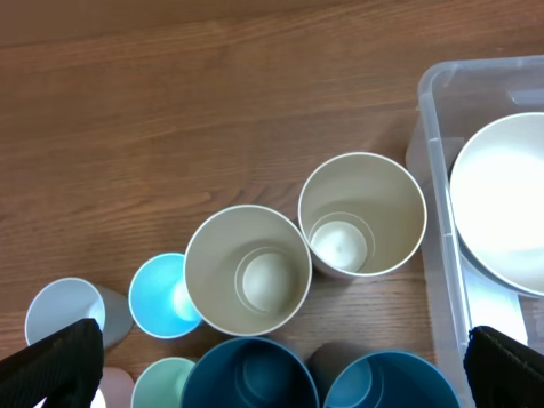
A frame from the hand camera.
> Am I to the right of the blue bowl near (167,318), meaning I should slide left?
yes
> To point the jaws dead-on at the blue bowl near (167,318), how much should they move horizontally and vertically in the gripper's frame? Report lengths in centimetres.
The gripper should go 11.9 centimetres left and 18.9 centimetres down.
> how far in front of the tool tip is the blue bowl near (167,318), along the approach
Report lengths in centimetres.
Around 21.0 centimetres forward.
